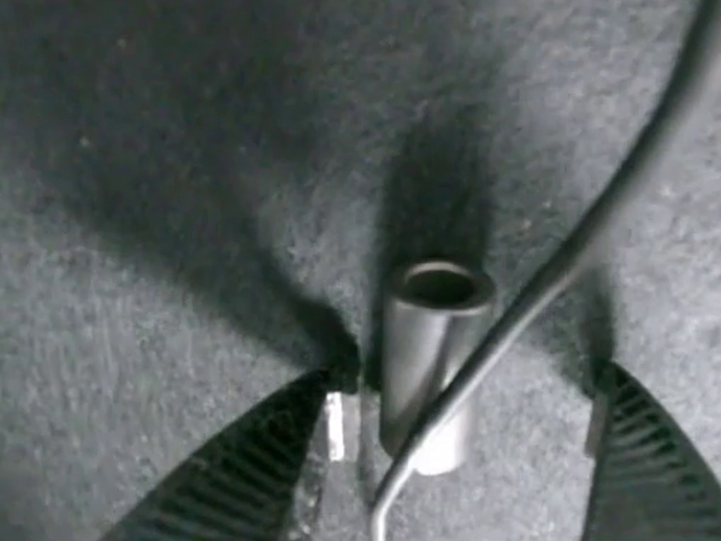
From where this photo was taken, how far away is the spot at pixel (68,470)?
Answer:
17.2 centimetres.
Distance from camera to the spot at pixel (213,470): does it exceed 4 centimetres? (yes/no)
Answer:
Yes.
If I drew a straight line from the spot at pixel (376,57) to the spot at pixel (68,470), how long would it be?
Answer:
13.4 centimetres.
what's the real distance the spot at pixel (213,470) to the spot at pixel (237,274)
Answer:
5.1 centimetres.
